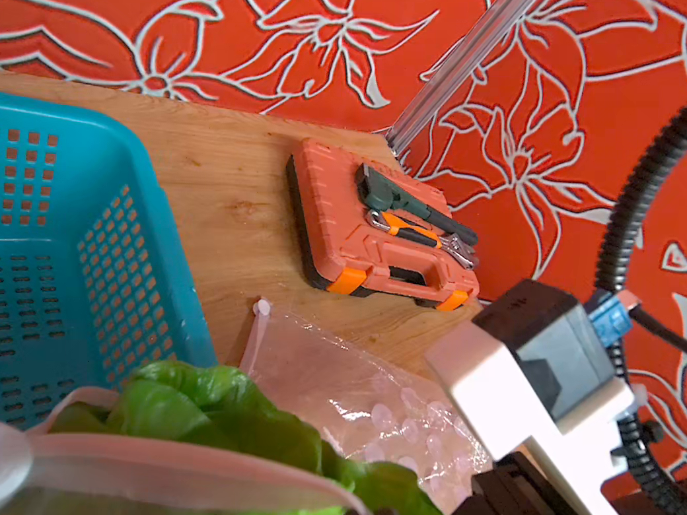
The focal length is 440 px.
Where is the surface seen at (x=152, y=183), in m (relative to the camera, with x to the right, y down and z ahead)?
(-0.135, -0.049, 0.329)

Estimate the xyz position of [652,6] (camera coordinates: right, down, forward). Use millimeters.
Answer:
(416, -315, 587)

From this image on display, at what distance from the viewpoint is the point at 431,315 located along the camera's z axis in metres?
0.621

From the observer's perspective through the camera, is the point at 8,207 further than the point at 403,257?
No

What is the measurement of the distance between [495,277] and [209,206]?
19.99 inches

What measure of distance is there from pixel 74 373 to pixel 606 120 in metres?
0.704

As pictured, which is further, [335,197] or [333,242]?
[335,197]

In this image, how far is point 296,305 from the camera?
0.486 meters

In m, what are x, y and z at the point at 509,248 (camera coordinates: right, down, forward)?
(0.288, -0.014, 0.750)

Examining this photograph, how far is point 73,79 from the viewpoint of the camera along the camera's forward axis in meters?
0.493

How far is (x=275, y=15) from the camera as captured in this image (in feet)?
1.806

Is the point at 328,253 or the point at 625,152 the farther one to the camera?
the point at 625,152

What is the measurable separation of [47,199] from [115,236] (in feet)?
0.192

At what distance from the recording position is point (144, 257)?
315 millimetres

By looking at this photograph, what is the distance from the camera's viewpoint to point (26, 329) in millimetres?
326

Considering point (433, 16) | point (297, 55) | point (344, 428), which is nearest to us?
point (344, 428)

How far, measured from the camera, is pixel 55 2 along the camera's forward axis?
1.415 ft

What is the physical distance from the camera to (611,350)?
123 mm

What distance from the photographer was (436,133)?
0.836m

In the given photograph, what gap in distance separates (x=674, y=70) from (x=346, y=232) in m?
0.484

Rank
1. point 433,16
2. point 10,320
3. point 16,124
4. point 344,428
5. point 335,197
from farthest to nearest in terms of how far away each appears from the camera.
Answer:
point 433,16 → point 335,197 → point 344,428 → point 10,320 → point 16,124

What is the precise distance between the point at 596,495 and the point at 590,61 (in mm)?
688

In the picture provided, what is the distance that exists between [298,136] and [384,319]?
0.936 feet
